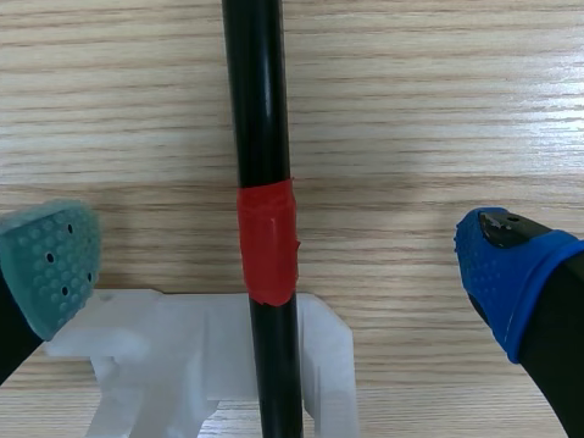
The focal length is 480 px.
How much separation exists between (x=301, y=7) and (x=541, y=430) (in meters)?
0.18

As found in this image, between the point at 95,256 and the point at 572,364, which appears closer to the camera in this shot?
the point at 572,364

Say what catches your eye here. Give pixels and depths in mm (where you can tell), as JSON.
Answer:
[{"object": "rod", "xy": [252, 64], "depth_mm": 93}, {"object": "red tape band", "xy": [265, 239]}, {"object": "white stand", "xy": [170, 367], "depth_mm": 136}]

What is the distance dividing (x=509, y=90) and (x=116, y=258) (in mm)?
126

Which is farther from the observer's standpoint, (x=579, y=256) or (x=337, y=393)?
(x=337, y=393)

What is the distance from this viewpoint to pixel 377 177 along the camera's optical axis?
0.445ft

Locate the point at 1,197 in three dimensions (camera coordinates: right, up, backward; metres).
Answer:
(-0.086, 0.007, -0.145)

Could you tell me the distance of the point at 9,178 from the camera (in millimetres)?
142

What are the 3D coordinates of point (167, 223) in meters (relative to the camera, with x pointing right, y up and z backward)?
(-0.037, -0.001, -0.147)

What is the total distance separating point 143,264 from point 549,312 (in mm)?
117

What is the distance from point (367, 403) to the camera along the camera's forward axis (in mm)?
181

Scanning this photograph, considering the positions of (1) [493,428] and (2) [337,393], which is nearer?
(2) [337,393]

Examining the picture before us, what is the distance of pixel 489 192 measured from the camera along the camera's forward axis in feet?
0.45

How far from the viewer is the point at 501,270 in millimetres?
93

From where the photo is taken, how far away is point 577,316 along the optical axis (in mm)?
76

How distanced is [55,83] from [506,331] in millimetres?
125

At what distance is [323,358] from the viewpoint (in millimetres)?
141

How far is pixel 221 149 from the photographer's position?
13.4 cm
